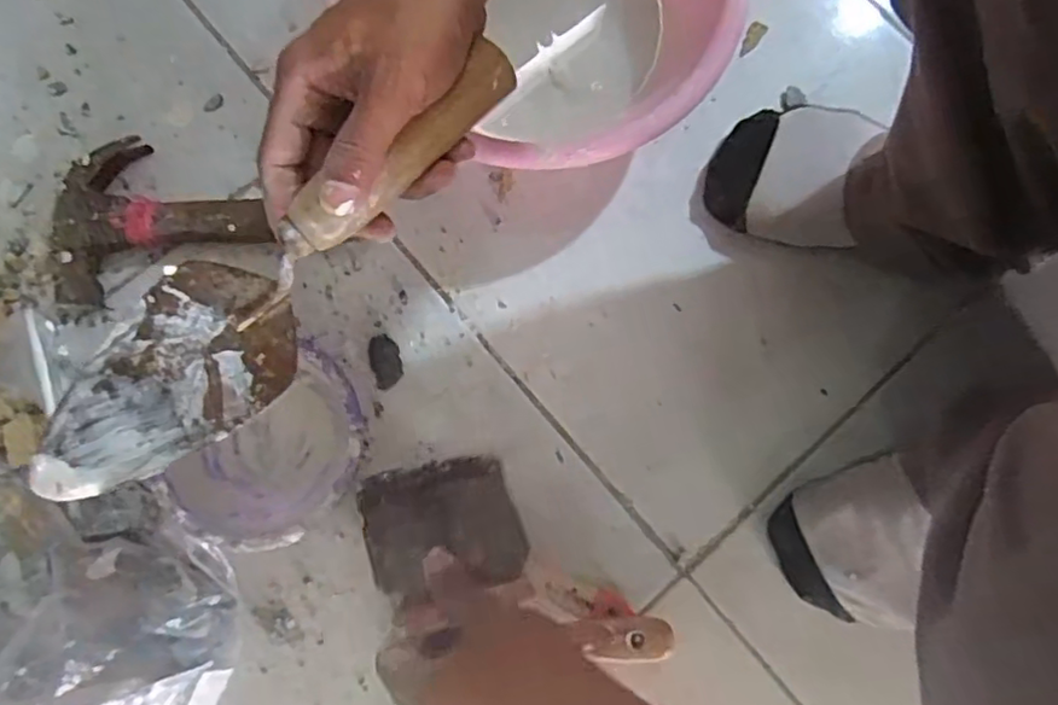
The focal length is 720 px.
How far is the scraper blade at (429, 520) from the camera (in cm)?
45.8
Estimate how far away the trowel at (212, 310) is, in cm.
33.8
